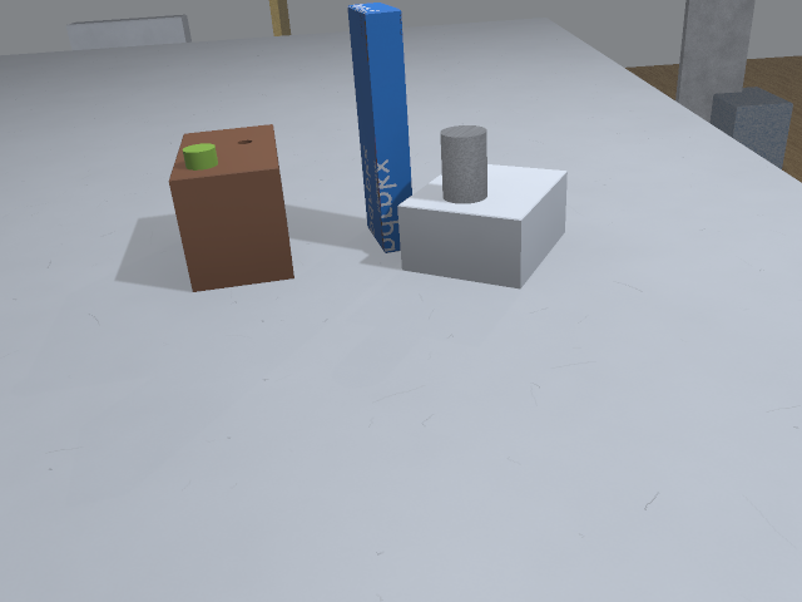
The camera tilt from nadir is 63°.
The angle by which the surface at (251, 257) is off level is 90°.
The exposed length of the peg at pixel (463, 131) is 2.9 cm.
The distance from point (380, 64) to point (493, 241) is 9.0 cm.
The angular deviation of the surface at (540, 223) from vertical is 0°.
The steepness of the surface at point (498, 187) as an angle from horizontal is 0°.
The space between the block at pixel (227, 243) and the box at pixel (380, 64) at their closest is 4.1 cm.
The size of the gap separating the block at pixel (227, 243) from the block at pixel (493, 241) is 4.9 cm.
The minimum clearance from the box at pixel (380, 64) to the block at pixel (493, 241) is 0.5 cm.
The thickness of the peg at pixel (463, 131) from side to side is 2.0 cm.
